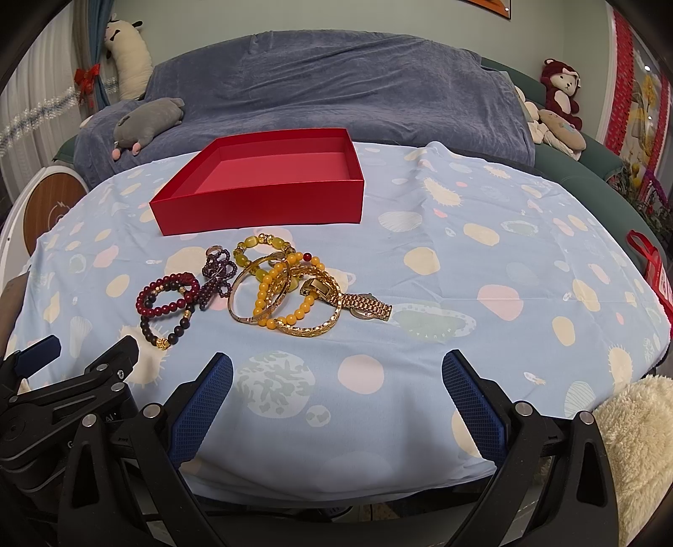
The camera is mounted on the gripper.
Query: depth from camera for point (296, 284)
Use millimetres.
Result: 210 mm
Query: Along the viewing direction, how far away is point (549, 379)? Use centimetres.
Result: 14.3 cm
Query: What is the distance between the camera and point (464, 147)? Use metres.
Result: 0.887 m
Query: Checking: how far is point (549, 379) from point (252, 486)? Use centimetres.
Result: 22.0 cm
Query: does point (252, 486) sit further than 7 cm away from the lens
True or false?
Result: true
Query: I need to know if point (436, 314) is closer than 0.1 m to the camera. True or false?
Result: false
